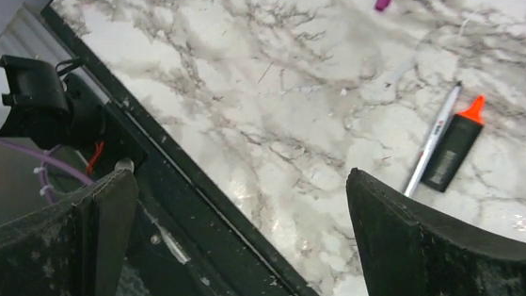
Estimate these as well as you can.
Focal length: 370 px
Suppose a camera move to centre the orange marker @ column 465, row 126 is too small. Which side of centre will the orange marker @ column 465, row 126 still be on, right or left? right
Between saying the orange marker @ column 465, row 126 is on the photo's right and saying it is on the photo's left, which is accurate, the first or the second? the first
